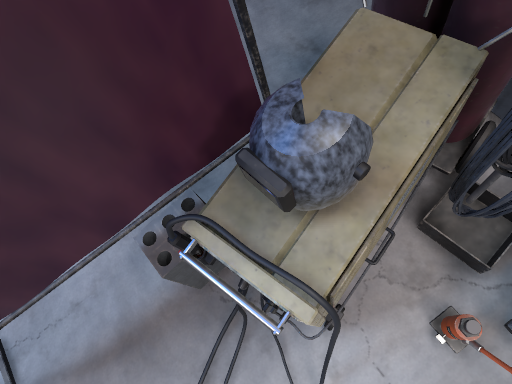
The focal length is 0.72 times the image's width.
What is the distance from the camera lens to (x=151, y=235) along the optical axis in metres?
1.409

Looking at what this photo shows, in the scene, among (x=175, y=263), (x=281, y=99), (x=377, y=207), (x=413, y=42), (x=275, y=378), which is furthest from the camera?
(x=275, y=378)

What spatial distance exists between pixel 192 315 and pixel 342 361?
655 millimetres

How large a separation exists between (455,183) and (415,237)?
38.9 cm

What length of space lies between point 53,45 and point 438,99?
838 mm

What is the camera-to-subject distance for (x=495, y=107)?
1.615 meters

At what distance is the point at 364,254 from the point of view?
3.013 feet

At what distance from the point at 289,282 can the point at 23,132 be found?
2.086 ft

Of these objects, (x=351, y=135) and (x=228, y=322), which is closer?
(x=351, y=135)

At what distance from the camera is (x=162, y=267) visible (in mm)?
1311

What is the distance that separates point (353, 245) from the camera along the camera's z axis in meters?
0.824

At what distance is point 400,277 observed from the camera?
1518mm

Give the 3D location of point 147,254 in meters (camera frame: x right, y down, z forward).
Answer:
(-0.392, 0.226, 1.339)

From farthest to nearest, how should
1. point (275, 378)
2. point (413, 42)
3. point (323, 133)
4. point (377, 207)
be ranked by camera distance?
point (275, 378), point (413, 42), point (377, 207), point (323, 133)

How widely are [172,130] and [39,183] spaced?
34.3 cm

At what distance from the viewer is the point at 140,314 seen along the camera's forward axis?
1680 mm

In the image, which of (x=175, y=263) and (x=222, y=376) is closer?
(x=175, y=263)

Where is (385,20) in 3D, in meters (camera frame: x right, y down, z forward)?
(0.354, -0.469, 1.014)

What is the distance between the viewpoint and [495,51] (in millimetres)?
1038

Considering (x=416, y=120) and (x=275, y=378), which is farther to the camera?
(x=275, y=378)

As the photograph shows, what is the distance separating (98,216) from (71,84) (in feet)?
1.554

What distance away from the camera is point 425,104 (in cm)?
90.6

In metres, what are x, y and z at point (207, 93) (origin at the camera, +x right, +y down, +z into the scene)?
(-0.127, -0.259, 0.974)
